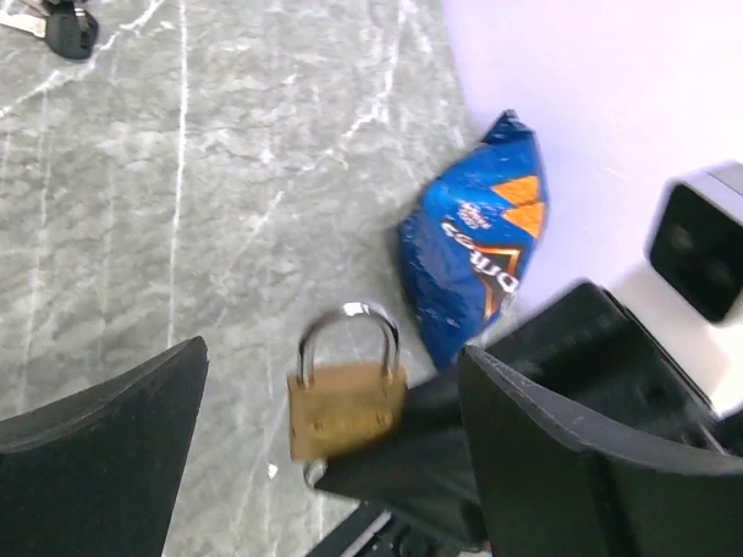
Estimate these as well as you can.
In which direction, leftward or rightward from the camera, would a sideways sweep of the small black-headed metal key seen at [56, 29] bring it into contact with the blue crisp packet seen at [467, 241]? Rightward.
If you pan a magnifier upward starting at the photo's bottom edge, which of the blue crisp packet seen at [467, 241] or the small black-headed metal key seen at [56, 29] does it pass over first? The blue crisp packet.
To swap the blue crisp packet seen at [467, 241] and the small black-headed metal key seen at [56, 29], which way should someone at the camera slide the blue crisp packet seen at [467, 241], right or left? Left.
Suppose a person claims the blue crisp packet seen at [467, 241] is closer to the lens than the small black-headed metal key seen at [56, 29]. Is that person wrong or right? Wrong.
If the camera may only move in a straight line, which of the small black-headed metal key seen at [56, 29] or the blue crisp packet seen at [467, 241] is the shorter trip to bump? The small black-headed metal key.
